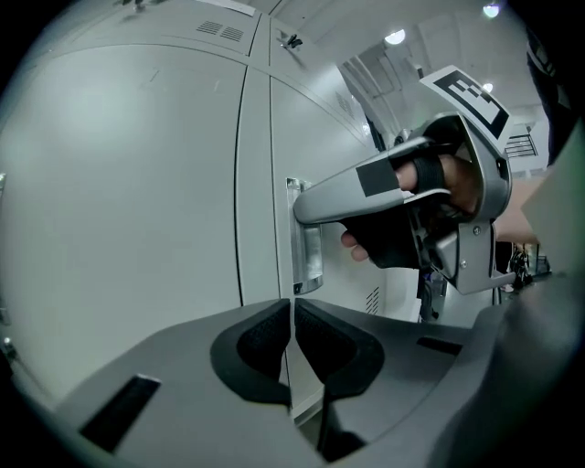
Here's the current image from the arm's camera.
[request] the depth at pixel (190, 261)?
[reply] About 7.3cm.
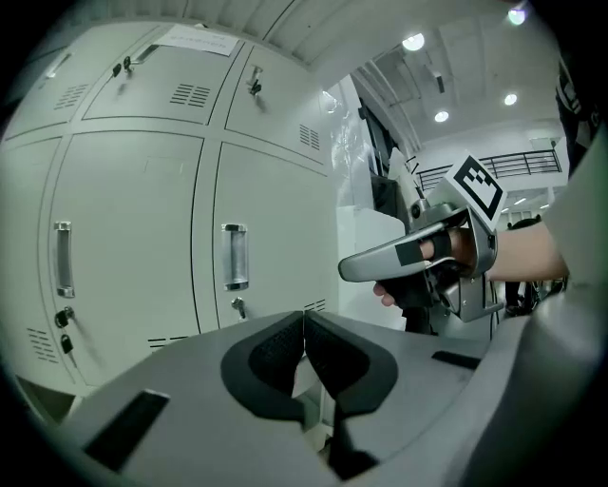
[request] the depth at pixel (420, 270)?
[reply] About 9.9cm.
